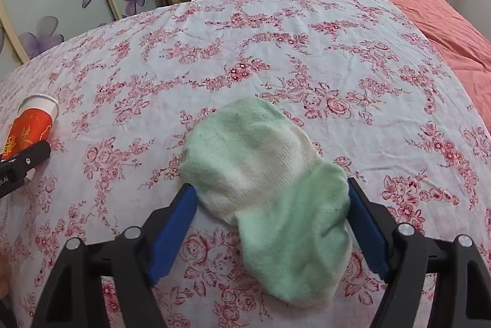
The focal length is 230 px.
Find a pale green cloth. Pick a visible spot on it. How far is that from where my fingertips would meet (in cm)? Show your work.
Where the fingertips would meet: pixel (270, 193), depth: about 12.9 cm
Pale green cloth: pixel (253, 168), depth: about 12.3 cm
Ahead = object depth - fingertip depth = 12.3 - 12.9 = -0.6 cm
Right of the fingertips: about -1.0 cm
Down from the fingertips: about -1.6 cm
Straight-line distance = sqrt(ahead^2 + right^2 + down^2) = sqrt((-0.6)^2 + (-1.0)^2 + (-1.6)^2) = 2.0 cm
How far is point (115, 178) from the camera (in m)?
0.130
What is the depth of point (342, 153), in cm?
13.5
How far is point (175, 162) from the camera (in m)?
0.137
